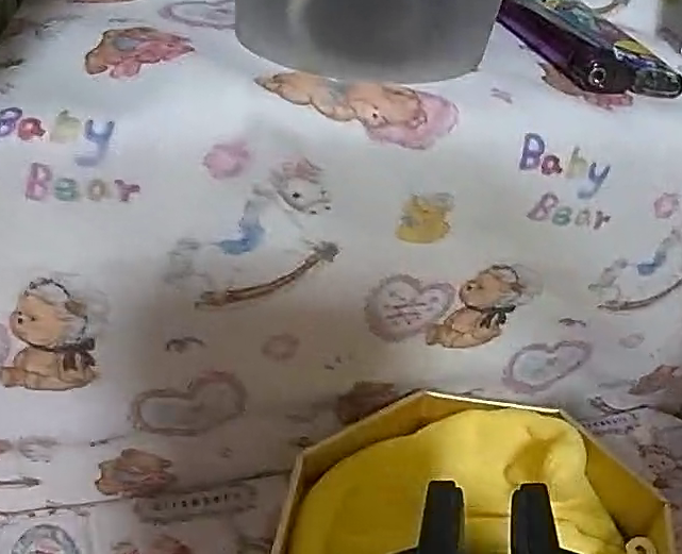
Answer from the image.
> Are the camera and the gold octagonal jewelry box at (x=313, y=474) separated by more than 89 mm?
yes
> Which one's nearer, the spot at pixel (x=120, y=184) or the purple lighter at (x=589, y=44)?
the spot at pixel (x=120, y=184)
> Looking at this photo, what's the depth of the spot at pixel (x=499, y=269), in mm?
approx. 196 mm
> I'd like the distance from the camera to the spot at pixel (x=438, y=102). Measure in mm.
approx. 161 mm
> How far away does the spot at pixel (x=389, y=518) sit from the point where this was shot, in mm?
approx. 189 mm
